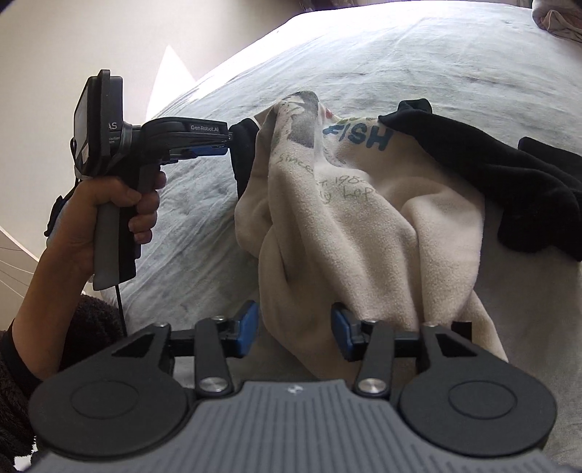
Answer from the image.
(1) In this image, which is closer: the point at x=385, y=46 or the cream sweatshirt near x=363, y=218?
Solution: the cream sweatshirt near x=363, y=218
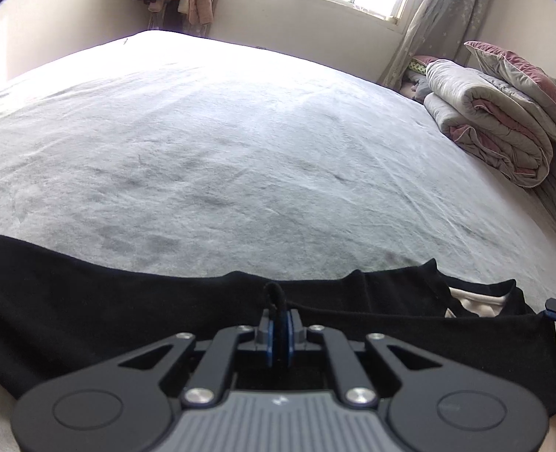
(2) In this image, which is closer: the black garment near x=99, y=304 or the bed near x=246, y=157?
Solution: the black garment
